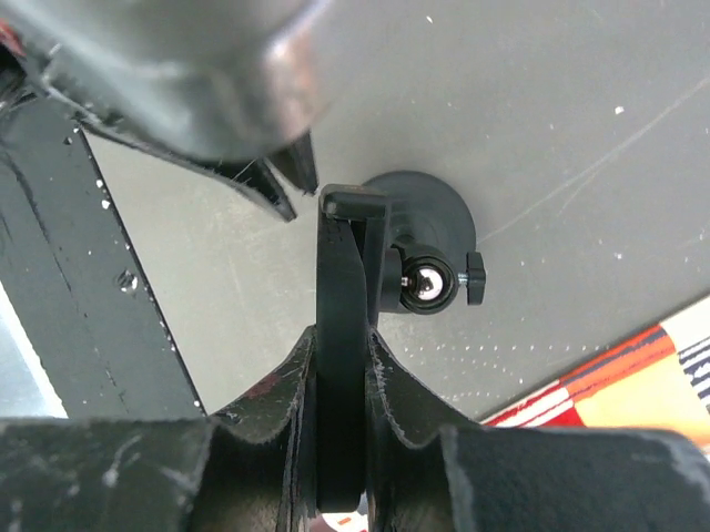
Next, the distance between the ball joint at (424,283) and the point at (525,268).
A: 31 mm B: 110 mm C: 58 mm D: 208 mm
D
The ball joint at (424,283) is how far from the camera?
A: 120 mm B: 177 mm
B
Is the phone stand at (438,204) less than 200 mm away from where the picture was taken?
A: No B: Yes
A
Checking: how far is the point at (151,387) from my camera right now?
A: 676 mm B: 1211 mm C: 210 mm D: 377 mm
D
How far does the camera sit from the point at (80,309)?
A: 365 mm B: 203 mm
A
